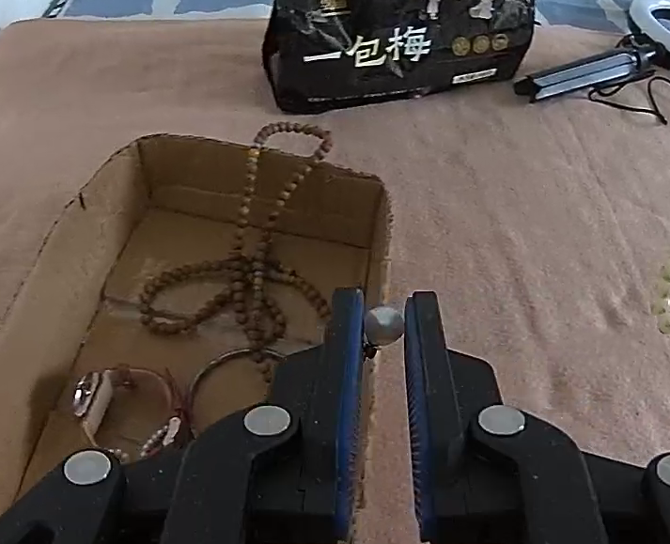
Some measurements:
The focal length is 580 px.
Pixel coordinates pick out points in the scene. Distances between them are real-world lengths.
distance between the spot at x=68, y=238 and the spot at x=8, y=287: 7.8cm.
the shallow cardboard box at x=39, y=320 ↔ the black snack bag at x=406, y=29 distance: 34.8cm.
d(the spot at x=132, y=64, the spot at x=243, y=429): 48.6cm.
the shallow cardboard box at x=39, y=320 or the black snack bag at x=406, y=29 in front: The shallow cardboard box.
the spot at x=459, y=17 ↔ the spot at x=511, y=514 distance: 45.1cm.
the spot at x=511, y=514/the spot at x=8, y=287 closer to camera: The spot at x=511, y=514.
